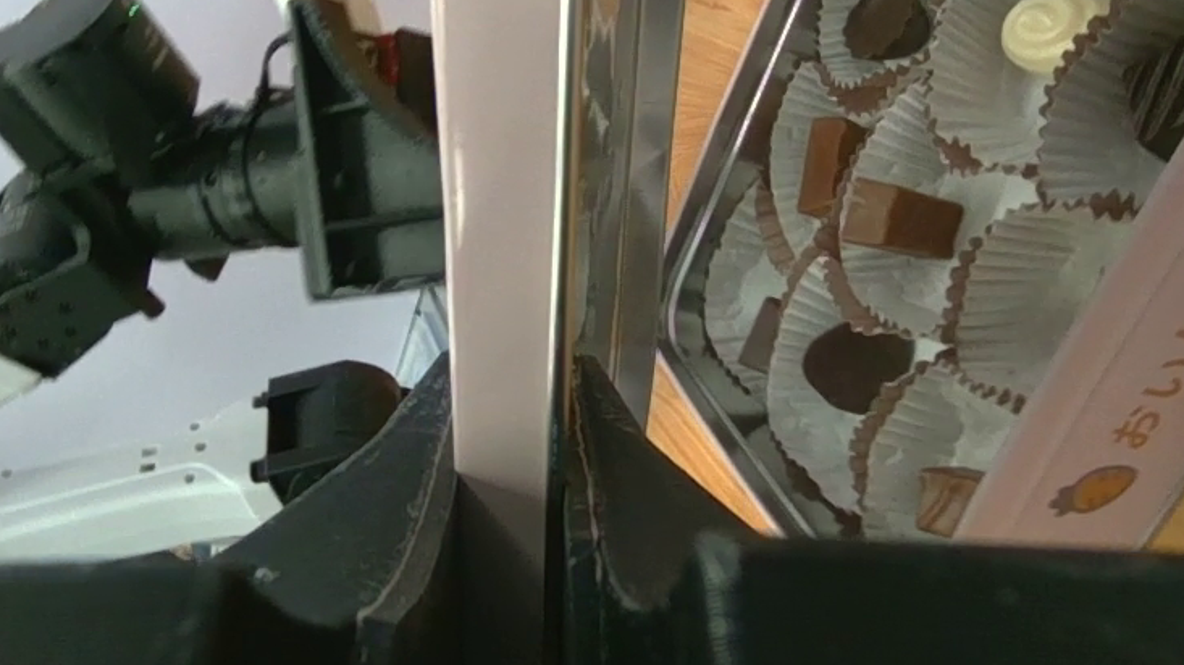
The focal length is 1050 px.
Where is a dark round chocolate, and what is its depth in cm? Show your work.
Position in the image: (853, 363)
Endpoints: (820, 395), (882, 334)
Size in the image = √((882 - 820)² + (395 - 334)²) = 87 px
True size ≈ 2.8 cm
Depth = focal length · true size / size in the image = 1050 · 2.8 / 87 = 33.8 cm
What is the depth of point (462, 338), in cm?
10.0
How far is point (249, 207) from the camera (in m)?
0.397
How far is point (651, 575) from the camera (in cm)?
7.2
